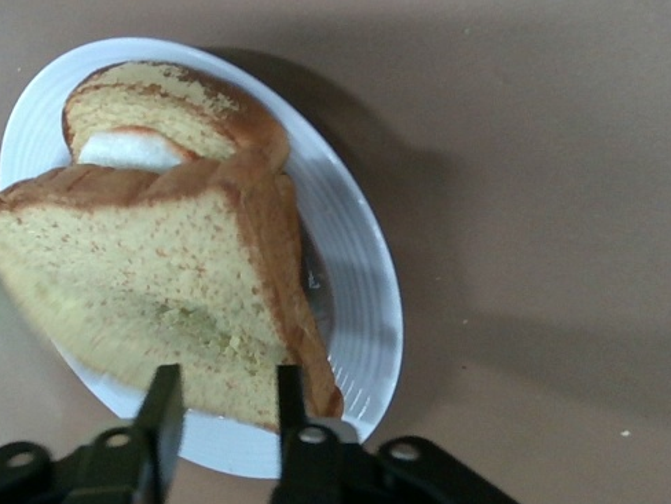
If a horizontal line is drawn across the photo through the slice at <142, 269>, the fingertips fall below it.
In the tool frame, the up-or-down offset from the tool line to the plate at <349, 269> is 30 millimeters up.
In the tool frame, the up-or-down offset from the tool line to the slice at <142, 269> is 30 millimeters up.
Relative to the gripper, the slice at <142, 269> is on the left.
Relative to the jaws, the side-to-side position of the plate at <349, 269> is 43 millimeters right.
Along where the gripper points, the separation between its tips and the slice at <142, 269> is 34 millimeters.
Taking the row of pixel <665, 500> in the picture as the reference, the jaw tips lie above it.
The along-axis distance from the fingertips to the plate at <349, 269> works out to 37 millimeters.
